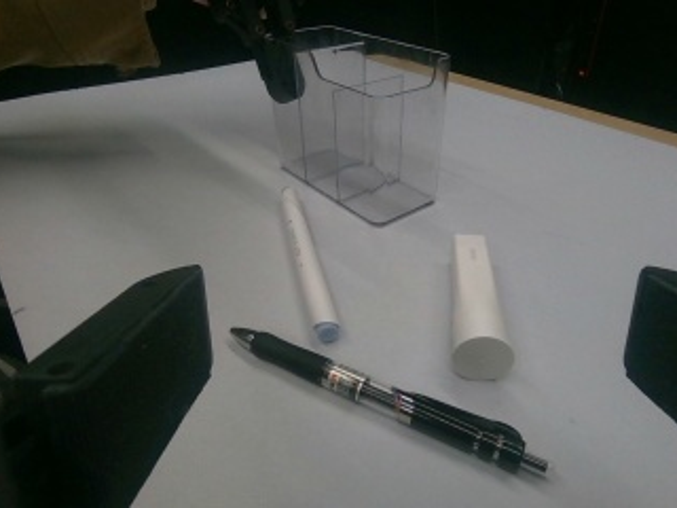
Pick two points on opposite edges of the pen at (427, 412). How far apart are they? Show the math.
Real span ≈ 14.1 cm
Edges: (241, 328), (547, 466)
Span in the image = √((547 − 241)² + (466 − 328)²) = 336 px
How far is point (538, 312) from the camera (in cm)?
24.0
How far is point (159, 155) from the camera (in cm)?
40.0
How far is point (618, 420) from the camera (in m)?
0.186
